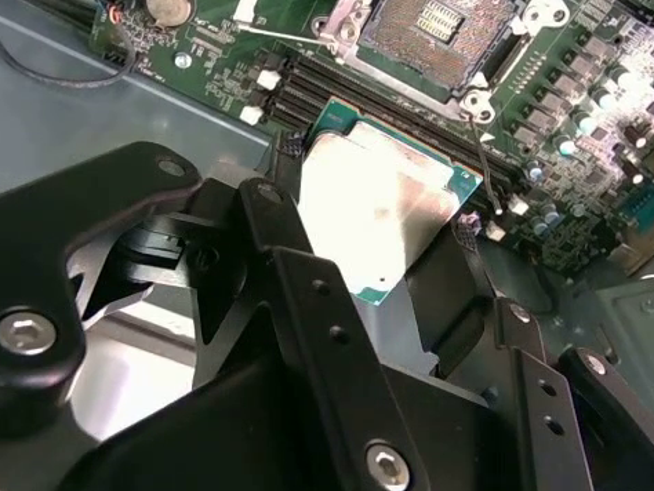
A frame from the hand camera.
| the green circuit board at pixel (591, 80) camera depth | 263 millimeters |
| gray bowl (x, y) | no gray bowl in view |
| cpu position in the image | (380, 210) |
